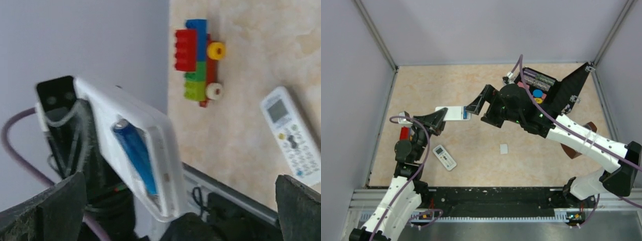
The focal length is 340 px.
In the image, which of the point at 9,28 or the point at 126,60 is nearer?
the point at 9,28

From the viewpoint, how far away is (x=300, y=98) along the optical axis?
0.427m

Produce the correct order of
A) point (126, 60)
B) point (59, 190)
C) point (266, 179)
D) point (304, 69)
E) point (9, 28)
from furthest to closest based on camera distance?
point (126, 60)
point (9, 28)
point (266, 179)
point (304, 69)
point (59, 190)

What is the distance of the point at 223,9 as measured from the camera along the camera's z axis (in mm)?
535

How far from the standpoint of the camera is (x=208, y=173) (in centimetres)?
61.4

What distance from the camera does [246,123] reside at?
51.6 cm

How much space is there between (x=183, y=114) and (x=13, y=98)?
306mm

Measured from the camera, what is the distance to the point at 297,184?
12.0 centimetres

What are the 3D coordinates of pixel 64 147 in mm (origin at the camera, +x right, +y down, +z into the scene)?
(-80, 23, 291)

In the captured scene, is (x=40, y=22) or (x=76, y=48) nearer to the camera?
(x=40, y=22)

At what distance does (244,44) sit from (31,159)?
435 mm

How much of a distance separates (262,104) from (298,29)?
10.7cm

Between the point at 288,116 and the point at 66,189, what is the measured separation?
1.165 ft

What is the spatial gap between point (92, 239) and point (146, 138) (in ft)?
0.797

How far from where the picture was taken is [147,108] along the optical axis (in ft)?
0.512

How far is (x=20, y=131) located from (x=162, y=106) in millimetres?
295

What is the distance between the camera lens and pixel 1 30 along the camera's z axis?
1.909 feet

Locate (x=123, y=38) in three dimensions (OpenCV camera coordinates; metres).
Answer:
(-0.072, -0.165, 0.692)

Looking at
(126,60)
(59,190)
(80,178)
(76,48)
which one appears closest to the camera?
(59,190)

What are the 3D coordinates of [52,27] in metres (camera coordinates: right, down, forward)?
(-0.189, -0.165, 0.621)

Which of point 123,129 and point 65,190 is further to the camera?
point 123,129

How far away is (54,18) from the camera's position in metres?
0.619

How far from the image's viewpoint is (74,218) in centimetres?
13.3
